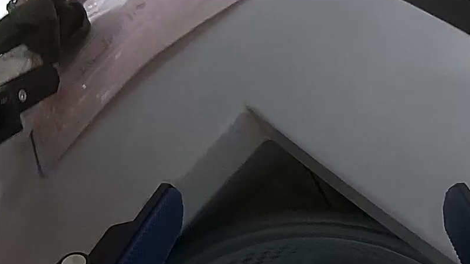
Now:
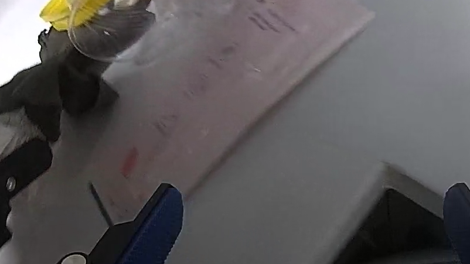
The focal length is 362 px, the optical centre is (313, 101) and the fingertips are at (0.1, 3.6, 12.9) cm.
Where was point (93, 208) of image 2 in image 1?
[28, 143]
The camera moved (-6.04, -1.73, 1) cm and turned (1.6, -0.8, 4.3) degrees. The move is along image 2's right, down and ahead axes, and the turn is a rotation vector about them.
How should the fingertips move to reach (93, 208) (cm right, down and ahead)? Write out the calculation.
In image 1: (28, 143)
Lens distortion: too large to triangulate
Depth ≈ 17.0 cm
Right of the camera ≈ -12.4 cm
Down from the camera ≈ 6.0 cm
From the fingertips = (right, down, depth) - fingertips = (-12.4, 6.0, 17.0) - (0.1, 3.6, 12.9) = (-12.5, 2.4, 4.1) cm
Is that point where the fingertips would close? no
